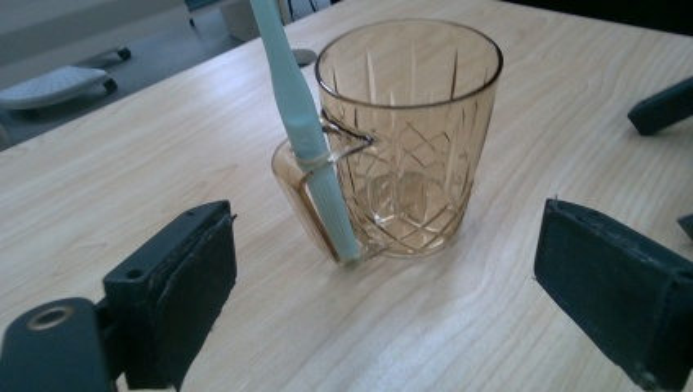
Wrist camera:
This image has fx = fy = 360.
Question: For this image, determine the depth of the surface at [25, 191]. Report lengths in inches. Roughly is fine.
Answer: ~11 inches.

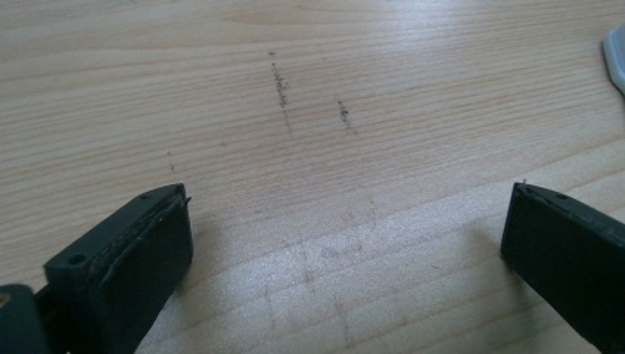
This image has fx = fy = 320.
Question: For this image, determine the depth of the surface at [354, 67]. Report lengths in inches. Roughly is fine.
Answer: ~5 inches.

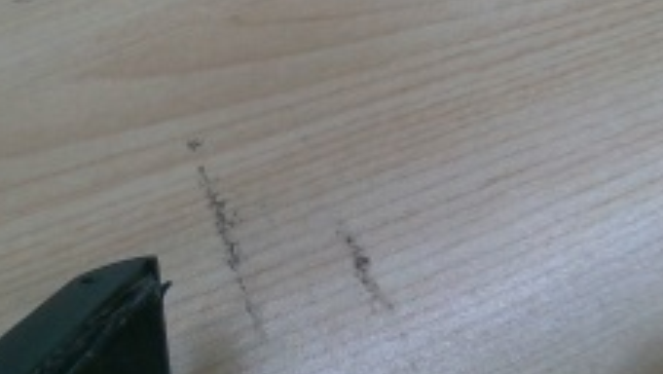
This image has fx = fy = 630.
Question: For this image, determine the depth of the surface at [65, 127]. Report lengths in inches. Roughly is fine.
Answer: ~5 inches.

